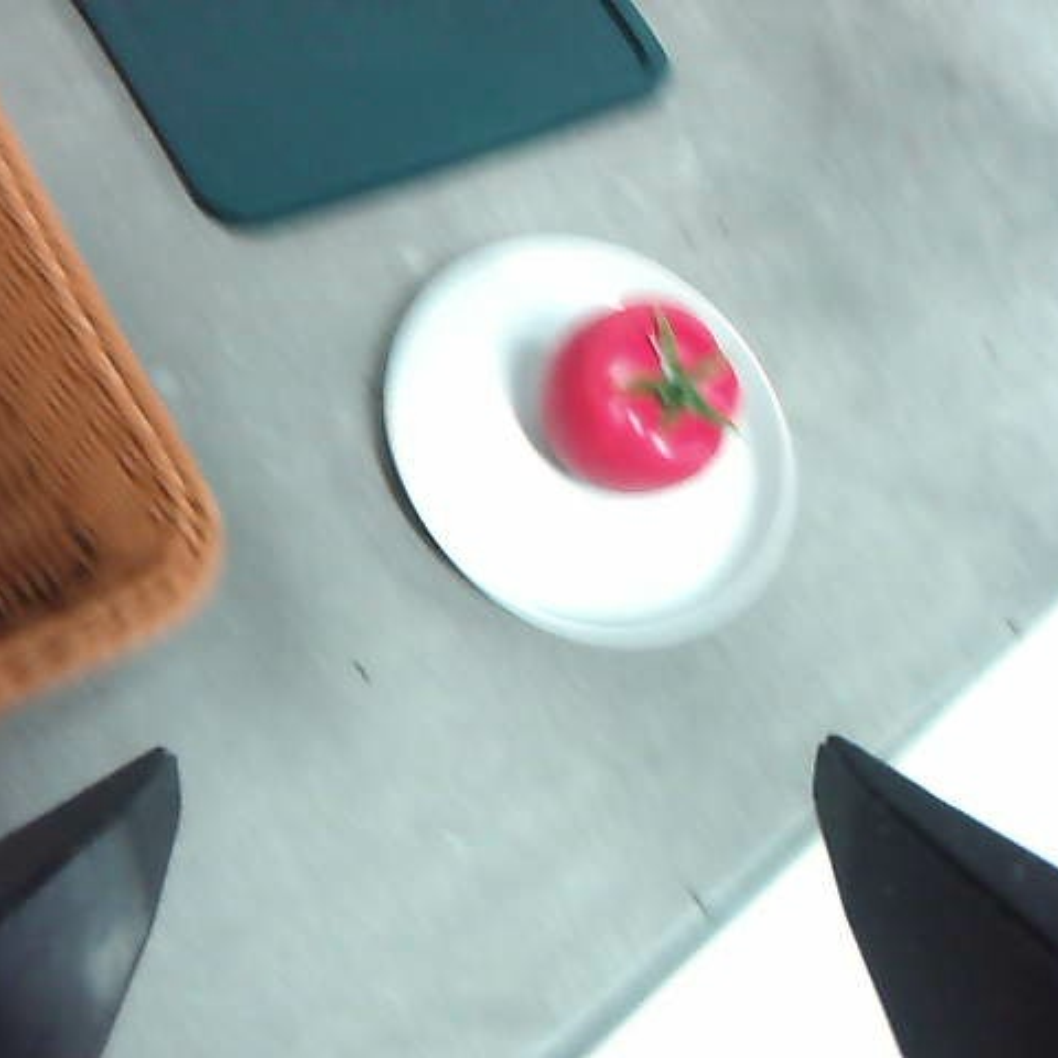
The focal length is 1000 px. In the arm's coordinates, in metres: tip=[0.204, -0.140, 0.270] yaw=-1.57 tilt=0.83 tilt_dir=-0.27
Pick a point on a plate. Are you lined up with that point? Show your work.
Plate: at (600, 567)
Where the gripper would land if lowered vertically: (301, 920)
Offset right in the image ≈ 0.113 m
Offset up in the image ≈ 0.141 m
Image right, in the arm's axes = (cos(yaw), sin(yaw)) = (cos(-1.57), sin(-1.57)) = (0.001, -1.000)
Image up, in the arm's axes = (-sin(yaw), cos(yaw)) = (1.000, 0.001)
Move = offset right × image right + offset up × image up = 0.113 × (0.001, -1.000) + 0.141 × (1.000, 0.001) = (0.141, -0.113) m
Goal = tip + move = (0.204, -0.140) + (0.141, -0.113) = (0.345, -0.253) m
Distance to move = √(0.141² + (-0.113)²) = 0.181 m
Lined up (within 0.02 m)? 0.181 ≥ 0.02, so no
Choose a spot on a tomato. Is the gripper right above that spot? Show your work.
Tomato: at (644, 386)
Where the gripper would land if lowered vertically: (301, 920)
Offset right in the image ≈ 0.113 m
Offset up in the image ≈ 0.196 m
Image right, in the arm's axes = (cos(yaw), sin(yaw)) = (cos(-1.57), sin(-1.57)) = (0.001, -1.000)
Image up, in the arm's axes = (-sin(yaw), cos(yaw)) = (1.000, 0.001)
Move = offset right × image right + offset up × image up = 0.113 × (0.001, -1.000) + 0.196 × (1.000, 0.001) = (0.196, -0.113) m
Goal = tip + move = (0.204, -0.140) + (0.196, -0.113) = (0.400, -0.253) m
Distance to move = √(0.196² + (-0.113)²) = 0.226 m
Lined up (within 0.02 m)? 0.226 ≥ 0.02, so no
